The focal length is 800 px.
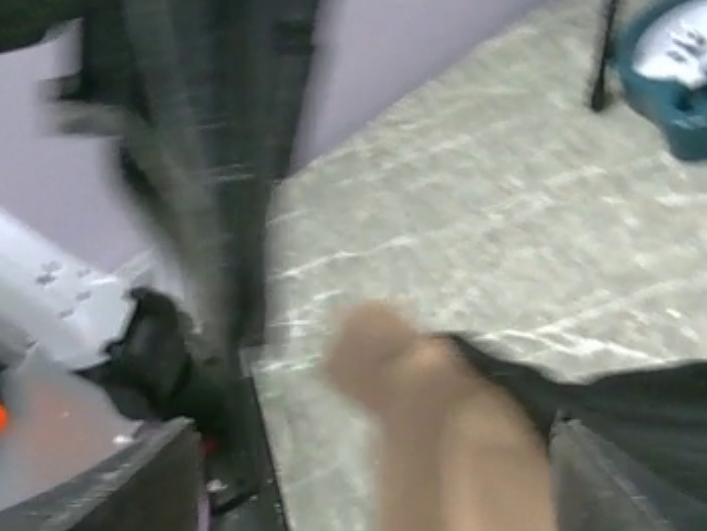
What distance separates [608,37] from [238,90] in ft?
1.729

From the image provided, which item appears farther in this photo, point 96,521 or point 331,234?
point 331,234

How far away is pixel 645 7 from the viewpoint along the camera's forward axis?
0.732 meters

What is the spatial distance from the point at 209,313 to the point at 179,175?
0.119 ft

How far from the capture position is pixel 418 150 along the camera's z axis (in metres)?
0.785

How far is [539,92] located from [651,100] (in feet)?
0.461

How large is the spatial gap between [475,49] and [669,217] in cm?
33.2

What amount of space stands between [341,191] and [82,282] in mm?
306

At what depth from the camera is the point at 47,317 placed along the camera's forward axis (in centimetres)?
56.5

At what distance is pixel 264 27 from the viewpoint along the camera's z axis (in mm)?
206

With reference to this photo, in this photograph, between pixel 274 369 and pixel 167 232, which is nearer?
pixel 167 232

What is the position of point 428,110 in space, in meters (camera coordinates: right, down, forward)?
(0.076, -0.154, 0.813)

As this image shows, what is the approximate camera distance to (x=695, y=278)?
1.759 feet

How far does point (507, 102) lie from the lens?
75.5 centimetres

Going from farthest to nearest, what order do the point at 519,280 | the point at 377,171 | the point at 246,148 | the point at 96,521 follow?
the point at 377,171
the point at 519,280
the point at 246,148
the point at 96,521

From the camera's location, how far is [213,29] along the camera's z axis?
0.203 metres

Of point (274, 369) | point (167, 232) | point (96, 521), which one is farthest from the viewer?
point (274, 369)

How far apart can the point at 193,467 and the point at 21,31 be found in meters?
0.256

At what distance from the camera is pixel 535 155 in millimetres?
694

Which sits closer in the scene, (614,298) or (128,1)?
(128,1)

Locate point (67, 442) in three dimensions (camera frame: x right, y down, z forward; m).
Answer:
(-0.284, 0.177, 0.797)

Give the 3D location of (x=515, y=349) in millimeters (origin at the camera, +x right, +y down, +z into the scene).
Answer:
(120, 62, 581)

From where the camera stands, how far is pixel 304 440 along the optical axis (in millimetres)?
639
